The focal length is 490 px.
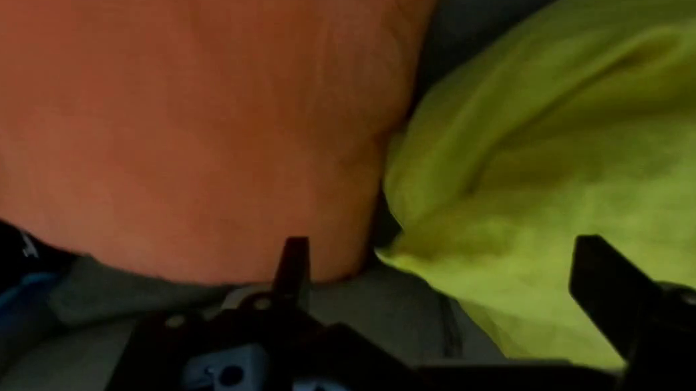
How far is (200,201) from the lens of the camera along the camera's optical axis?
40.9 cm

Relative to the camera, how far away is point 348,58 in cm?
37.8

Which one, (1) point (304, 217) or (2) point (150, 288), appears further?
(2) point (150, 288)

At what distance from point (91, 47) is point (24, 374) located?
0.455 meters

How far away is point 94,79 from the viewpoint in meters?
0.360

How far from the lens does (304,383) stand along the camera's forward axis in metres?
0.094

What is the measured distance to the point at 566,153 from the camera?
0.280m

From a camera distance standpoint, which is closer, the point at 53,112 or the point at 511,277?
the point at 511,277

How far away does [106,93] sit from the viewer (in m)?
0.363

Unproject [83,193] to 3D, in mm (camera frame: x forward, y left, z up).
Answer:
(394, 211, 2)

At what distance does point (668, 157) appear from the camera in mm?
252

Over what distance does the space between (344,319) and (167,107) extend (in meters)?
0.247

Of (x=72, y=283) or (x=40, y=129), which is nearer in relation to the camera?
(x=40, y=129)

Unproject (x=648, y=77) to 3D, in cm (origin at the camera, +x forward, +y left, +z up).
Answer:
(28.4, -17.5, 6.9)

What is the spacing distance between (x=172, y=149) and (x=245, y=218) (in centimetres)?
8.6

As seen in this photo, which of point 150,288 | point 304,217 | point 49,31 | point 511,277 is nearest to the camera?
point 511,277

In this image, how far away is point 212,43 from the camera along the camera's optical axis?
36.1cm

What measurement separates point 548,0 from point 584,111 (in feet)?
0.650

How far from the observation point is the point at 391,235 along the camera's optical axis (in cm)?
55.1

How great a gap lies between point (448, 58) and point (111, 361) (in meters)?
0.490

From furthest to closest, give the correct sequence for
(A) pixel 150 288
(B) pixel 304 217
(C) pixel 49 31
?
(A) pixel 150 288, (B) pixel 304 217, (C) pixel 49 31

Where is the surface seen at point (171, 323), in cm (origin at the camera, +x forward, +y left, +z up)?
(10.6, 3.8, -2.7)

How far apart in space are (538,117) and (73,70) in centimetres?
32.8
